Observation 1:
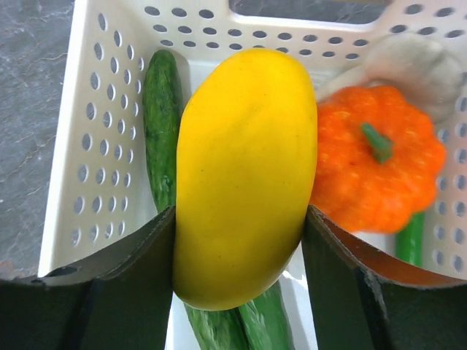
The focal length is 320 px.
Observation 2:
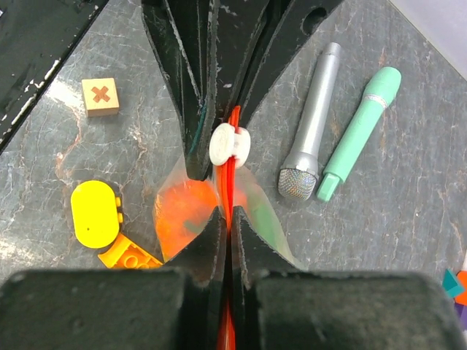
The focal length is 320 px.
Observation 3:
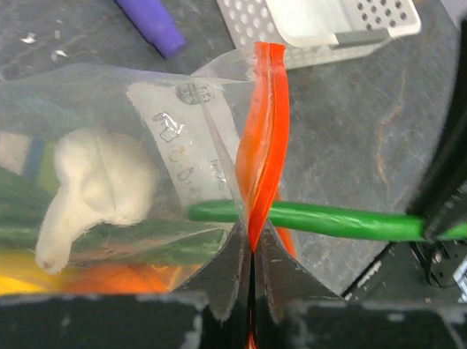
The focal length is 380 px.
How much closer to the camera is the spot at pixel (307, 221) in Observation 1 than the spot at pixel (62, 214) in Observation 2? 18.6 centimetres
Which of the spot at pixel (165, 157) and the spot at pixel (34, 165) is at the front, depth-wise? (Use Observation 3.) the spot at pixel (165, 157)
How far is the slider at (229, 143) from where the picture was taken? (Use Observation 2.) about 11.6 centimetres
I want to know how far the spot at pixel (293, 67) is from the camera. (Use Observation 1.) about 12.7 centimetres
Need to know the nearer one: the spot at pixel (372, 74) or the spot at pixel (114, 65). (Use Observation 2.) the spot at pixel (114, 65)
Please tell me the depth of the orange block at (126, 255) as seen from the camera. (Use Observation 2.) about 30.4 centimetres
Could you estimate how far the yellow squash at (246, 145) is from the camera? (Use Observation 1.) about 11.5 centimetres
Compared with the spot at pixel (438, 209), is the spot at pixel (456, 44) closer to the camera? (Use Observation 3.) no
